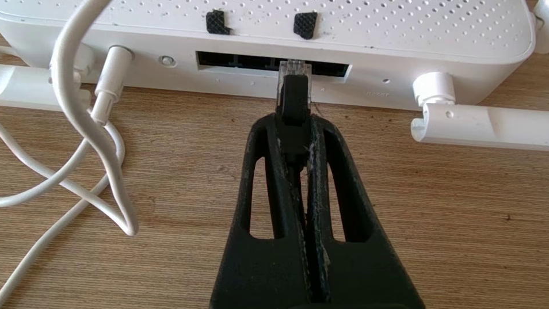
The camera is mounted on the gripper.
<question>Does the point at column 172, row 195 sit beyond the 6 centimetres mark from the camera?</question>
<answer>Yep.</answer>
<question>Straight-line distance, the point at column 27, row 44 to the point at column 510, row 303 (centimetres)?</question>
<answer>The distance is about 21.4 centimetres.</answer>
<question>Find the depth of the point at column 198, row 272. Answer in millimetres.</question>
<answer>Approximately 136 millimetres.</answer>
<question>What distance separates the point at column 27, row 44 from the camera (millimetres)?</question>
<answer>It's 149 millimetres away.</answer>
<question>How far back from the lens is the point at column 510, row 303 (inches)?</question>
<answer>Approximately 5.2 inches.</answer>
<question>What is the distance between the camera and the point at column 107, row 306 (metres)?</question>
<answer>Depth: 0.129 metres.</answer>
